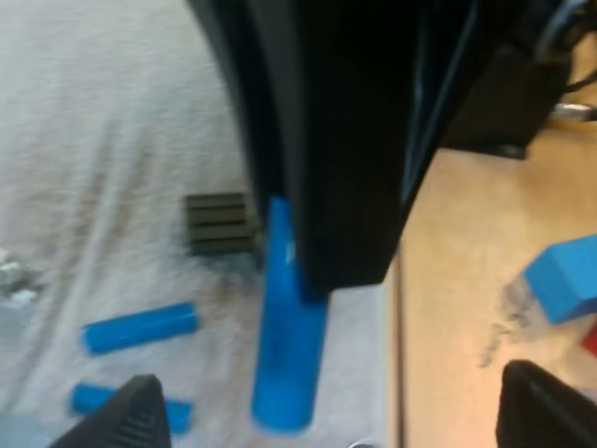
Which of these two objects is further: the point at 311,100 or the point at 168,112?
the point at 168,112

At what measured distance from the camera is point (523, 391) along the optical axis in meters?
0.087

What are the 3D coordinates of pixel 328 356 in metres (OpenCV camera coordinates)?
(0.011, 0.074, 0.348)

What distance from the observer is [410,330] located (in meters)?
0.363

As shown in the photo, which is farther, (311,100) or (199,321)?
(199,321)

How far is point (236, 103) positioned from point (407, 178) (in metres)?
0.051

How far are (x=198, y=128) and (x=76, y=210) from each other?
0.342 ft

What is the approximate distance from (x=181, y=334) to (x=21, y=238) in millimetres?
122

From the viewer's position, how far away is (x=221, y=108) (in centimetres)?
43.2

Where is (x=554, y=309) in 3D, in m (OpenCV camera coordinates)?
(0.159, 0.049, 0.372)

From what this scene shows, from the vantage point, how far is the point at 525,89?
0.399m

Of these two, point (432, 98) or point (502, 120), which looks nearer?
point (432, 98)

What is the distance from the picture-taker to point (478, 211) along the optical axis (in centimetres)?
41.6

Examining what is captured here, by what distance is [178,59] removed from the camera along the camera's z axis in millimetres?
450

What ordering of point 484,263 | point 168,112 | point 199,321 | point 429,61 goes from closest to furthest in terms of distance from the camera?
point 429,61
point 199,321
point 484,263
point 168,112

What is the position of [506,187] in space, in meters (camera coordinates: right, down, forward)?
(0.148, -0.036, 0.431)

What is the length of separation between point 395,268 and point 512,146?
0.490 ft

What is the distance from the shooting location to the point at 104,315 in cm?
34.3

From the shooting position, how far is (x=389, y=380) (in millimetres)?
346

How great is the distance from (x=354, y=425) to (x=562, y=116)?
30.0 centimetres

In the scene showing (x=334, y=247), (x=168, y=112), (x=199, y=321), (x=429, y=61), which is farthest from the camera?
(x=168, y=112)

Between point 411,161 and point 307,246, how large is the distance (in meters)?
0.029

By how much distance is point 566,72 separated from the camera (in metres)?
0.395
